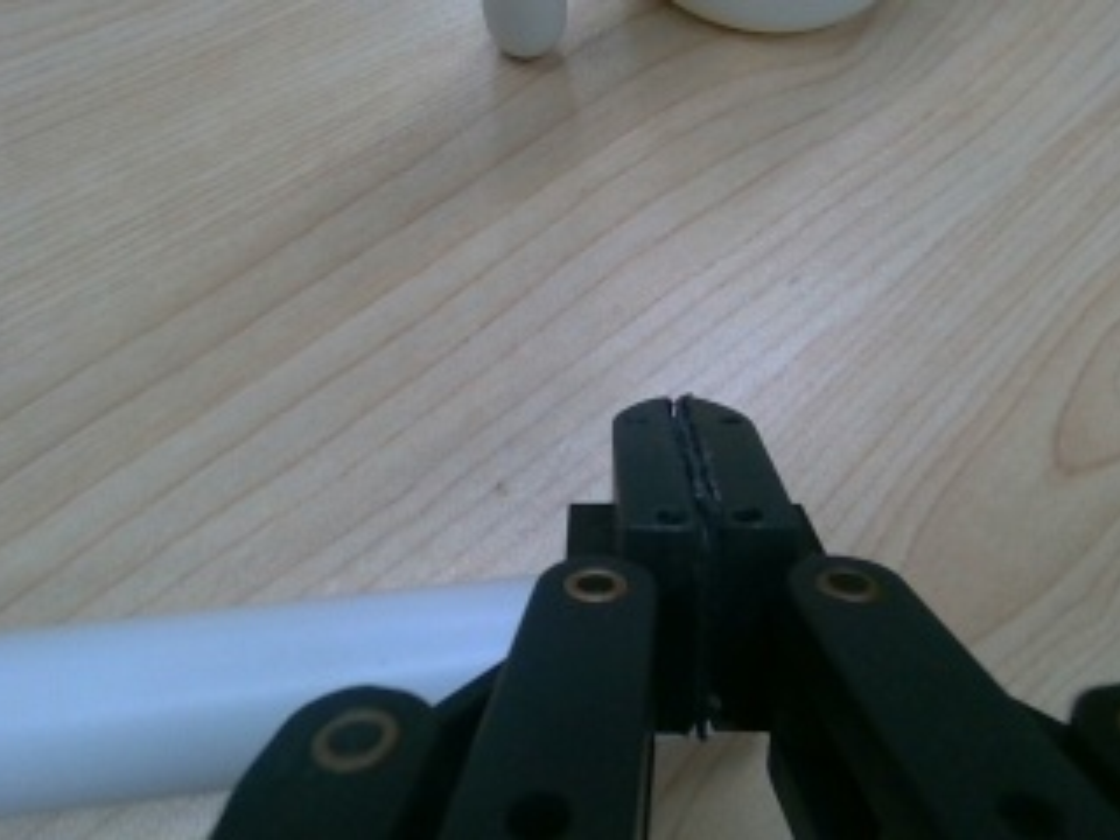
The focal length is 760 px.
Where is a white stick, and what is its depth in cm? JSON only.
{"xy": [103, 712], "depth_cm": 10.1}
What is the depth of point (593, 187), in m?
0.157
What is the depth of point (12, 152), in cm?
15.5
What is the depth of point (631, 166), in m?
0.160
